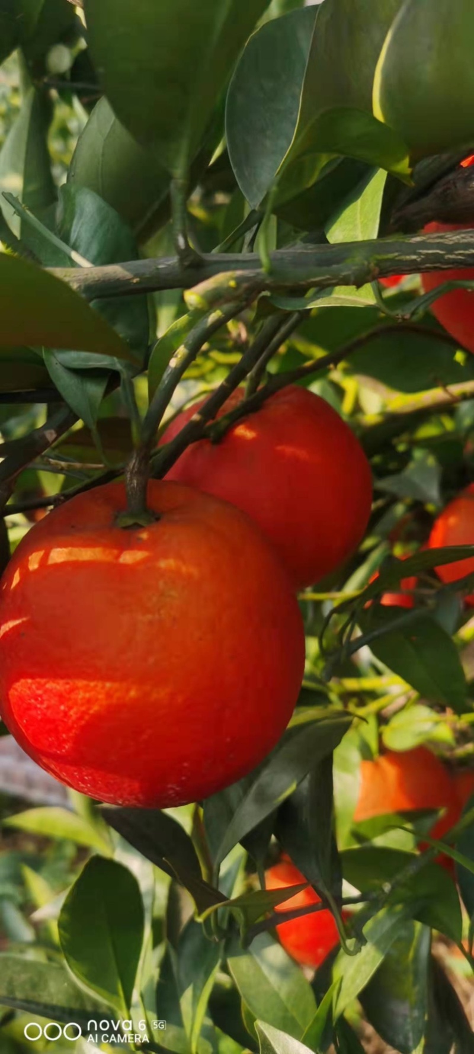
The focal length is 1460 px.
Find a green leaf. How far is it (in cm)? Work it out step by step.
Position in the image: (268, 100)
Opposite edges: (246, 199), (289, 14)
Size in pixels = √((289 − 246)² + (199 − 14)²) = 190 px
True size ≈ 5.2 cm
Distance = focal length × true size ÷ size in pixels = 1460 × 5.2 ÷ 190 = 40.0 cm
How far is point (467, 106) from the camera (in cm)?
37.3
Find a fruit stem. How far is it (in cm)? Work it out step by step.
Position in the image: (137, 492)
Opposite edges: (134, 526), (140, 446)
Size in pixels = √((140 − 134)² + (526 − 446)²) = 80 px
True size ≈ 2.2 cm
Distance = focal length × true size ÷ size in pixels = 1460 × 2.2 ÷ 80 = 40.2 cm
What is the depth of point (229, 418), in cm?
47.5
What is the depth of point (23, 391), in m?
0.432
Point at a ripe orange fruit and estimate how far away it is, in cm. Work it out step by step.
Position in the image: (288, 477)
Opposite edges: (195, 404), (359, 538)
Size in pixels = √((359 − 195)² + (538 − 404)²) = 212 px
True size ≈ 6.8 cm
Distance = focal length × true size ÷ size in pixels = 1460 × 6.8 ÷ 212 = 46.8 cm
